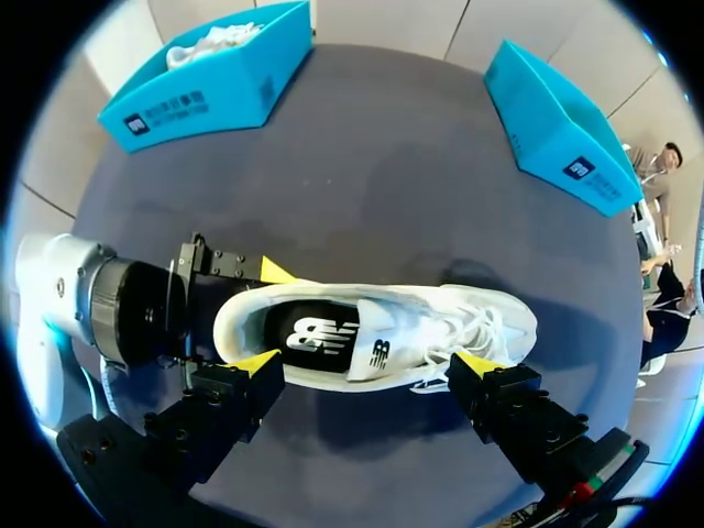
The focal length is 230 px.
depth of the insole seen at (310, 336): 7 inches
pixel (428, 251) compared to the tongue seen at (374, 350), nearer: the tongue seen at (374, 350)
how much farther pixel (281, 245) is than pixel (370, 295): 4 inches
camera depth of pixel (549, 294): 10 inches
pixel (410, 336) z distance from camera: 5 inches
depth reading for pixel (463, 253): 10 inches
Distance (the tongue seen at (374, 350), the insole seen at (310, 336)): 3 inches
